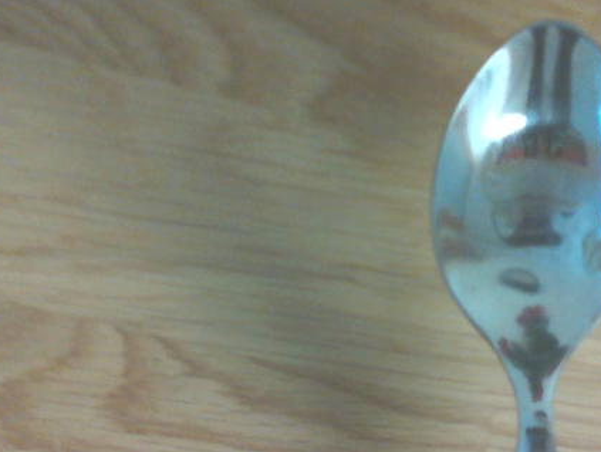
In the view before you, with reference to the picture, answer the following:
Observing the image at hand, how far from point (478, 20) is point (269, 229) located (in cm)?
6.3

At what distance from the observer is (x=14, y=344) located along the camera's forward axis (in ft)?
0.606

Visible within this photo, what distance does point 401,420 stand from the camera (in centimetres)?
18.4

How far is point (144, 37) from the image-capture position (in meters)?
0.184

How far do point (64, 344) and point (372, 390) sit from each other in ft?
0.216

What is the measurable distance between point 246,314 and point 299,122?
0.139 ft

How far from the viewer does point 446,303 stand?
0.604ft

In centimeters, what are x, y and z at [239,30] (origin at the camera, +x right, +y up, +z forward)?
(-1.3, 4.1, 18.4)

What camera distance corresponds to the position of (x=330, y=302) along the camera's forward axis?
18.4 cm

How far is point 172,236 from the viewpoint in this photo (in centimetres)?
18.4

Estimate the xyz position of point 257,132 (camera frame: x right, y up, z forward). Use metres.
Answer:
(-0.009, 0.020, 0.184)

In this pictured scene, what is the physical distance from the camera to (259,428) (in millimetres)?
184

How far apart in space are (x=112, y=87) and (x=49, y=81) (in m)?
0.013

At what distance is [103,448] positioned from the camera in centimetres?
18.5

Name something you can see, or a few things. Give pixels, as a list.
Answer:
- shiny bowl (540, 202)
